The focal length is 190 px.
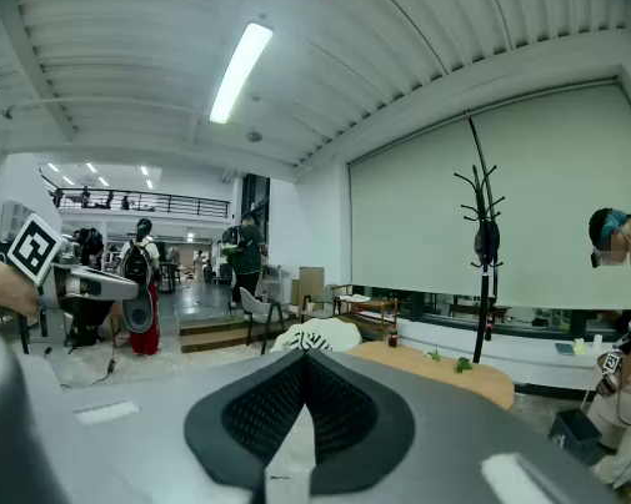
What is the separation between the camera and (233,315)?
2692 millimetres

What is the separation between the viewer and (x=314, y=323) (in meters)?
2.053

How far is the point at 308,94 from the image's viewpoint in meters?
1.720

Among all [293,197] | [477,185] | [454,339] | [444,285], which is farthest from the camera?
[293,197]

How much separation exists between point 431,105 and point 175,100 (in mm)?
2700

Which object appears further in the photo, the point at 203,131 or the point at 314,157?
the point at 314,157

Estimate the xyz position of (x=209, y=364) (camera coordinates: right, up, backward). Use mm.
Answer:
(-1069, -1151, -1587)

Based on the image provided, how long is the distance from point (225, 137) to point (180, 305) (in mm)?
2893

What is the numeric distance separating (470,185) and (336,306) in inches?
76.18

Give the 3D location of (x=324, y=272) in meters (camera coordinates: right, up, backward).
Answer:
(0.132, -0.308, -2.822)

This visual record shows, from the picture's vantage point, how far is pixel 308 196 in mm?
3188

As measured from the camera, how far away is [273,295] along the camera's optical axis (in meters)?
3.550

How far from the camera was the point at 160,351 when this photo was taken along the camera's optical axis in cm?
164.0

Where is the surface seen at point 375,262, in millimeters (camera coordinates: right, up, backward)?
(764, -133, -2350)

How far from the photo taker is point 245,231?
251.5 centimetres

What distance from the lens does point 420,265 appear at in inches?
74.35

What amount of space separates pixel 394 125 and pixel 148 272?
10.219 ft

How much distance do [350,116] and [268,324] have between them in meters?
2.691

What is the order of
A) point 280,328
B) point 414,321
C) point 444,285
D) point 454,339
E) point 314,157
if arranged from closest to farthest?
point 454,339
point 444,285
point 414,321
point 280,328
point 314,157

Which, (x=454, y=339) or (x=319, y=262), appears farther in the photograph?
(x=319, y=262)

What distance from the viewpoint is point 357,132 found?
2.191 metres

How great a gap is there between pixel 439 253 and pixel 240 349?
8.020 ft
